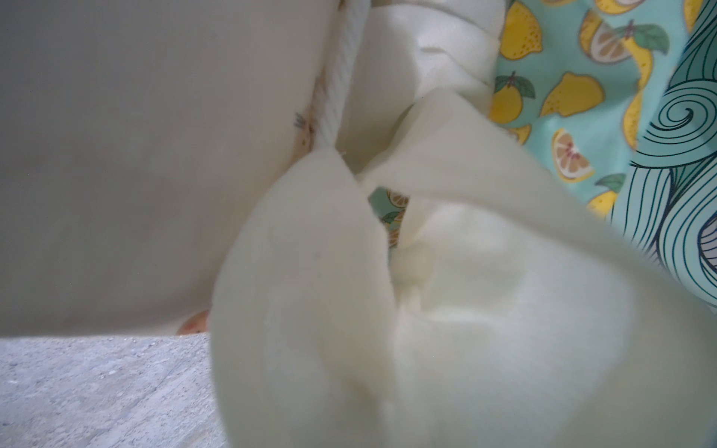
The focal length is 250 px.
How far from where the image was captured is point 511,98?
0.358 ft

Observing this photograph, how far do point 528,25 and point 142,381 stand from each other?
0.262m

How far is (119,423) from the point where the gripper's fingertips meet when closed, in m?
0.161

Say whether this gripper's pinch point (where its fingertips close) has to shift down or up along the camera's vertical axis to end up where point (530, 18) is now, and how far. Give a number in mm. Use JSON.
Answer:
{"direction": "up", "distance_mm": 131}

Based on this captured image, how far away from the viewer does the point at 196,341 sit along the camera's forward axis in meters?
0.163

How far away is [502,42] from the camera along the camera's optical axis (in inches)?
4.27

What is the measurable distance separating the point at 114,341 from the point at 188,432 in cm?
9.6

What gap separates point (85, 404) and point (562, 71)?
0.896ft

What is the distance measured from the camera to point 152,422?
161mm

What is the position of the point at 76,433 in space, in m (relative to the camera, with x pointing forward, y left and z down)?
(0.135, 0.151, 0.105)

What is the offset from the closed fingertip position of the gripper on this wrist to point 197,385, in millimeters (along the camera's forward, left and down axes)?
(79, 109, 53)

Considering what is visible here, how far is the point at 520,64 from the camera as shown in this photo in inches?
4.21

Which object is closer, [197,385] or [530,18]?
[530,18]

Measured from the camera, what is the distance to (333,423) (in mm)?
66

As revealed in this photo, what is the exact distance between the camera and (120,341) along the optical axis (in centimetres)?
13.5

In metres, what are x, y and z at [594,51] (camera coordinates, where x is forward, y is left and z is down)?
(0.096, -0.092, -0.063)

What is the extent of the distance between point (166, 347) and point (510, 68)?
23.0cm

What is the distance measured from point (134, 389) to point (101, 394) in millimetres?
14

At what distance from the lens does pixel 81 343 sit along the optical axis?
4.88 inches

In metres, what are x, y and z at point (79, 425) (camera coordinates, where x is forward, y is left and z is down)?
(0.135, 0.149, 0.101)

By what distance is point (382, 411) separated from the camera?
73mm

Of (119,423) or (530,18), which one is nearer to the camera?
(530,18)

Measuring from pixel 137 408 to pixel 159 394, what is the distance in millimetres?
12
